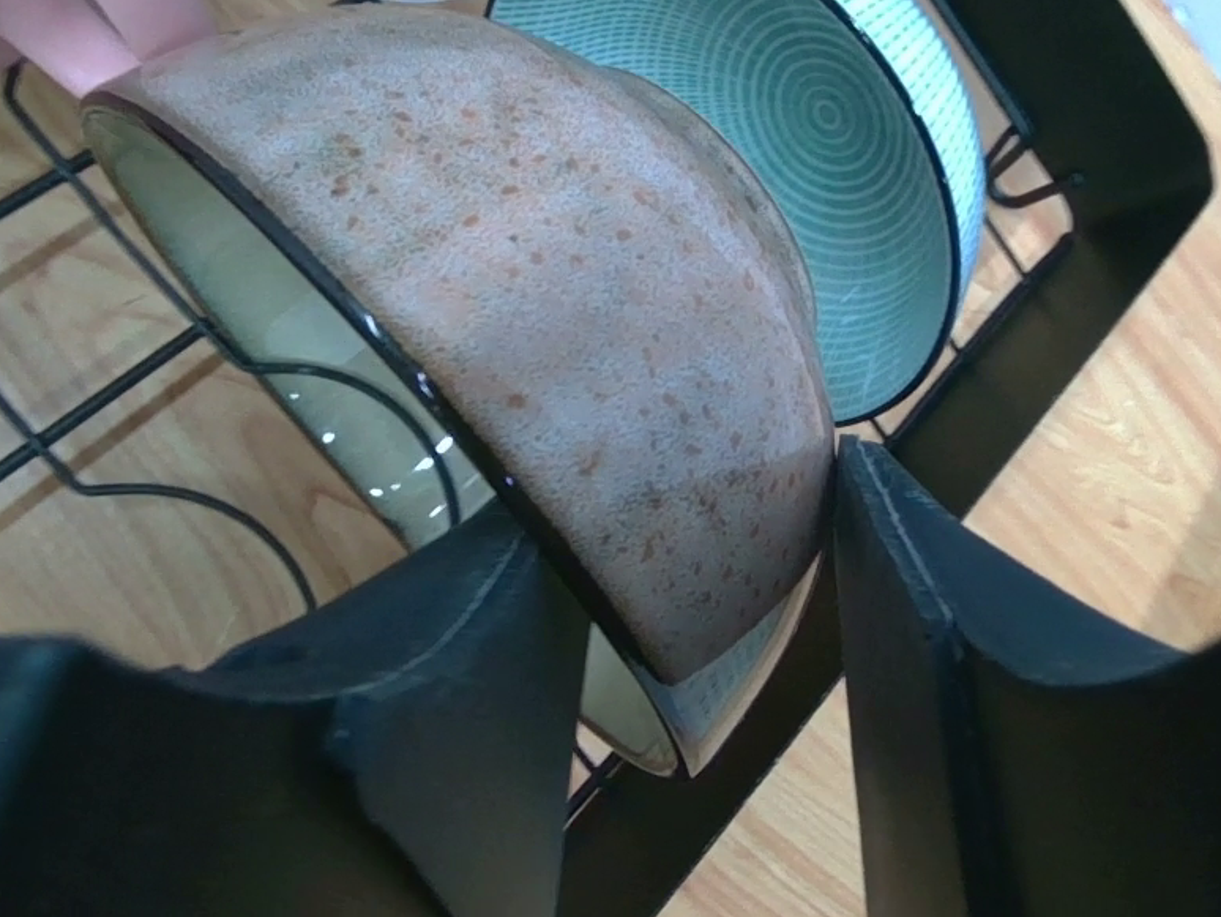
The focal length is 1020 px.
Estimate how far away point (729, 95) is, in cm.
17.4
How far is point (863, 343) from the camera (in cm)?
18.6
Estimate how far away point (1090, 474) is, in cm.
32.4
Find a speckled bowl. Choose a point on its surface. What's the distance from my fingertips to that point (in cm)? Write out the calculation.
Where the fingertips would meet: pixel (706, 467), depth ≈ 14.9 cm
Speckled bowl: pixel (467, 232), depth ≈ 10.6 cm
Forward = object depth − fingertip depth = 10.6 − 14.9 = -4.3 cm
Right of the fingertips ≈ -2.5 cm
Down from the fingertips ≈ -2.9 cm
Straight-line distance = √(forward² + right² + down²) = √((-4.3)² + (-2.5)² + (-2.9)²) = 5.8 cm
